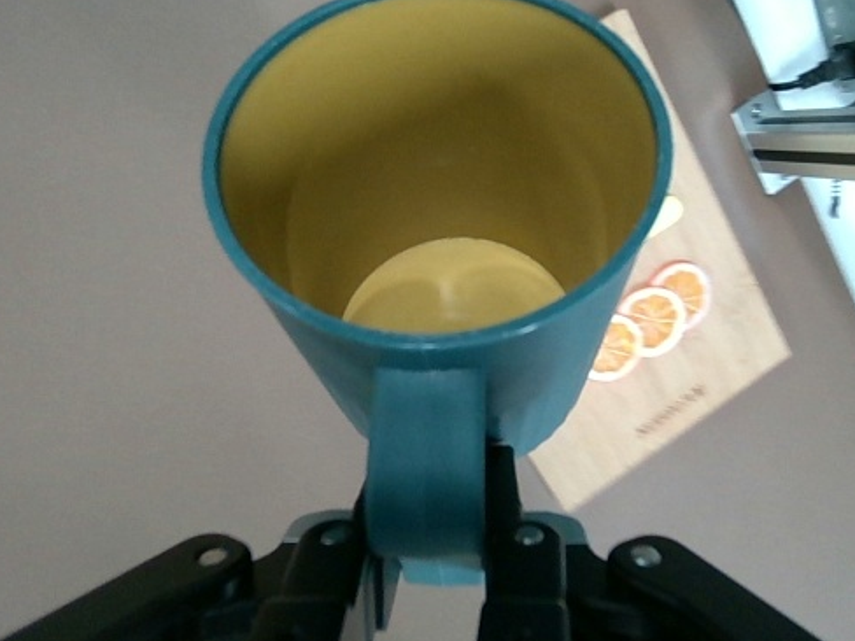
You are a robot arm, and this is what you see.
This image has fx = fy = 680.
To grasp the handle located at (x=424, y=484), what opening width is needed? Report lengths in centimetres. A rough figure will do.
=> About 2 centimetres, judging by the image.
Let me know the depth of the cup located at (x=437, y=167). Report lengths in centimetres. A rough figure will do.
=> Maybe 18 centimetres.
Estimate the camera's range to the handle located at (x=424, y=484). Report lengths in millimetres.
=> It's 102 millimetres away.
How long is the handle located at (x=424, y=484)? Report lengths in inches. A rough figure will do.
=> It comes to about 1 inch.
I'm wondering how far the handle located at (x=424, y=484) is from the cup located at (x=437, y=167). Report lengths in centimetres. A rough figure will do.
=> approx 9 centimetres
